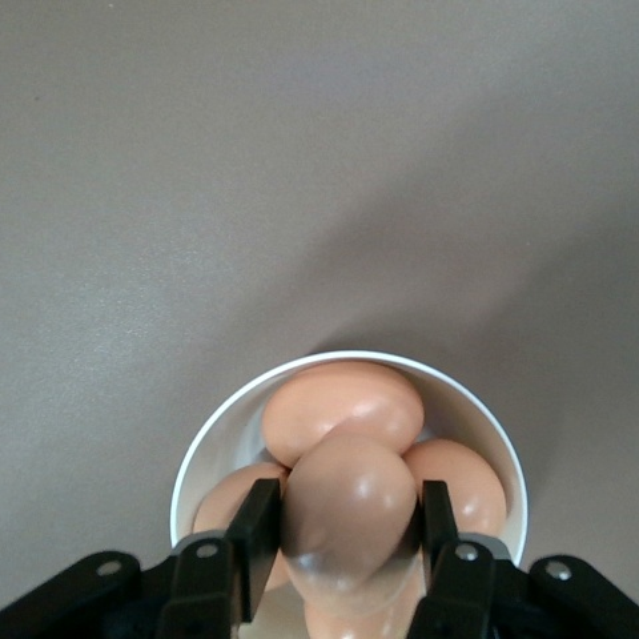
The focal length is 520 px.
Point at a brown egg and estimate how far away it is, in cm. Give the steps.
Pixel: (364, 398)
Edge pixels: (262, 420), (420, 401)
Span in the image = √((420 − 262)² + (420 − 401)²) = 159 px
Actual span ≈ 5.5 cm
Depth = focal length × actual span / span in the image = 520 × 5.5 / 159 = 18.0 cm
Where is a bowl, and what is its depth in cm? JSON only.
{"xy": [228, 442], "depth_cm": 18.2}
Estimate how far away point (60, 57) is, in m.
0.190
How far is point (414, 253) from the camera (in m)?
0.208
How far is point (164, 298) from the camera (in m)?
0.203
